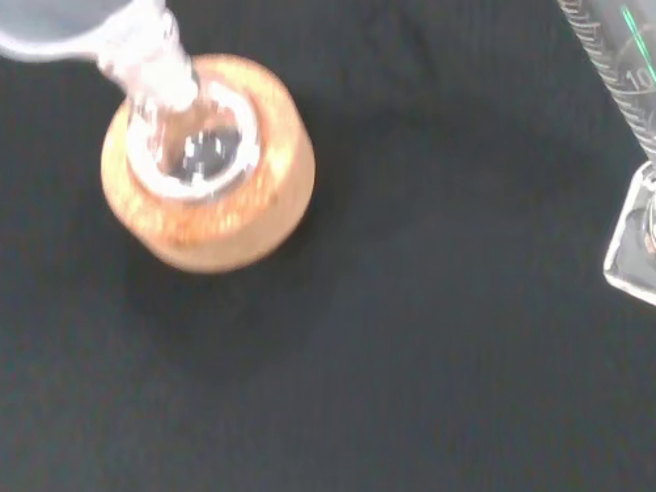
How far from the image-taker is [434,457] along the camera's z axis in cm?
27.7

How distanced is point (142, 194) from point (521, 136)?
149mm

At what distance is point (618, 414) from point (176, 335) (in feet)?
0.539

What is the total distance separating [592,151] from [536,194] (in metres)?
0.028

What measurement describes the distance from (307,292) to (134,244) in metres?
0.077

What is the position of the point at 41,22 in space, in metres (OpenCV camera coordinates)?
(-0.080, -0.062, 0.227)

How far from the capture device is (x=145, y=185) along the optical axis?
0.972ft

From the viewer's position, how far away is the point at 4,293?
336mm

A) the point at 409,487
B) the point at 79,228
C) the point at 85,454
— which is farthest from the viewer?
the point at 79,228

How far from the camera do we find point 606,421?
27.0 cm

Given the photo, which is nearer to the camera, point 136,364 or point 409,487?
point 409,487

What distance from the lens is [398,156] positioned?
0.323 meters

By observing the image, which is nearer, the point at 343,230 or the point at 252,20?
the point at 343,230

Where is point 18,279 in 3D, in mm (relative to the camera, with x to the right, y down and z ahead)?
(-127, 14, 337)

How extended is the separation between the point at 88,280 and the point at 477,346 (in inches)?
6.23

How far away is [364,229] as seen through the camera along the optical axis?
0.314m

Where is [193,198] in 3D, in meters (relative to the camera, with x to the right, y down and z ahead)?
(-0.049, -0.017, 0.293)

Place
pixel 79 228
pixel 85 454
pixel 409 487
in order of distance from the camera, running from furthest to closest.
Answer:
pixel 79 228
pixel 85 454
pixel 409 487

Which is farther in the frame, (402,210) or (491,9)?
(491,9)

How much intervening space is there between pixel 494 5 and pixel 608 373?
163 millimetres

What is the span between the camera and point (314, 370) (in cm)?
29.7

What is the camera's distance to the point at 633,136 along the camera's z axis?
307mm

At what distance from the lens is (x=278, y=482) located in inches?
11.21
